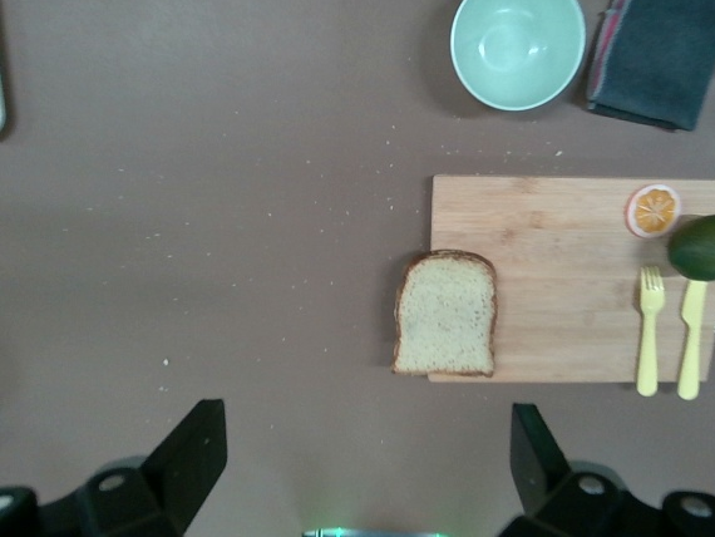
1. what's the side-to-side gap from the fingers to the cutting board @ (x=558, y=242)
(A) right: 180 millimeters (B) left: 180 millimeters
(A) right: 180 millimeters
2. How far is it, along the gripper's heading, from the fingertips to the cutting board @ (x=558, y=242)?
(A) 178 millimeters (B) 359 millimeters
(B) 359 millimeters
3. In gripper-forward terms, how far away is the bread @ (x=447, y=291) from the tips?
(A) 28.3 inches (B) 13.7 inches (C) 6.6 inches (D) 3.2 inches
(B) 13.7 inches
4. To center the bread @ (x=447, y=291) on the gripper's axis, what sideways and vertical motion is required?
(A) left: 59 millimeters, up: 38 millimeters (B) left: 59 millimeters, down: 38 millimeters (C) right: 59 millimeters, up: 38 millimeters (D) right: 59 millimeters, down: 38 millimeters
(D) right: 59 millimeters, down: 38 millimeters
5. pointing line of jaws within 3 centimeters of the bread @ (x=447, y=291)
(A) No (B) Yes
(A) No
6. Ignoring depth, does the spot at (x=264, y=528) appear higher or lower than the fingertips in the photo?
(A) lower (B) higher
(A) lower
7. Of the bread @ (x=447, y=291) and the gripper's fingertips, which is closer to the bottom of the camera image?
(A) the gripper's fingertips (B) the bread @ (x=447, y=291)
(A) the gripper's fingertips
